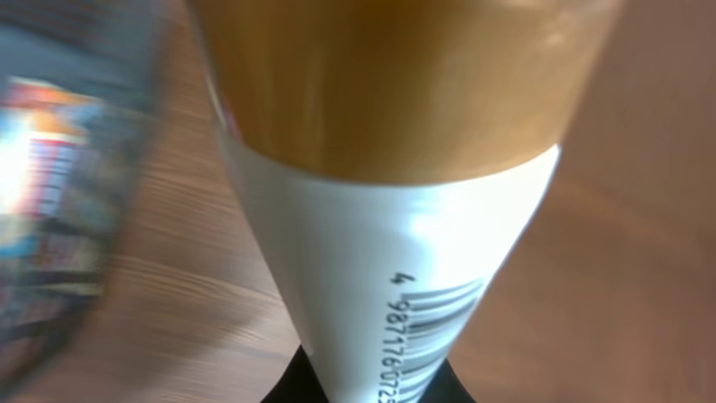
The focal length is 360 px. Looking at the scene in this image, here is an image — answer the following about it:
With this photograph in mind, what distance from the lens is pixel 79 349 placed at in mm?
404

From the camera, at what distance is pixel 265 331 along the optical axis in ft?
1.568

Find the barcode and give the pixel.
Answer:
(440, 325)

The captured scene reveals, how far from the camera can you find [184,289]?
0.454 metres

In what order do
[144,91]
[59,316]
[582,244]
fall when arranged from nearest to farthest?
[59,316]
[144,91]
[582,244]

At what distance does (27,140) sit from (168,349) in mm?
286

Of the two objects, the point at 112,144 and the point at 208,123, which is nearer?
the point at 112,144

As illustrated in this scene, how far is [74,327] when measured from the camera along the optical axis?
16.01 inches

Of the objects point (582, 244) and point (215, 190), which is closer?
point (215, 190)

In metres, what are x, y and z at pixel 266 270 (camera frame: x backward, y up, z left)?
(-0.495, -0.092, 0.125)

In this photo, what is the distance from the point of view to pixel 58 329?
0.399 metres

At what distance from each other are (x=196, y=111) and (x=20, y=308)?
0.300 m

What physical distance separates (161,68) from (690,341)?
1123mm

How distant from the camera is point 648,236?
78.9cm

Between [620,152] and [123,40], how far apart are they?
815mm

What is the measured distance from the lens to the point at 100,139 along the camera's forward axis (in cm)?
42.7

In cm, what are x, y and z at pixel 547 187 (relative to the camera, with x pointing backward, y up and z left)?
(-71.6, 3.0, -37.4)

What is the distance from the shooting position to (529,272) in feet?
2.139
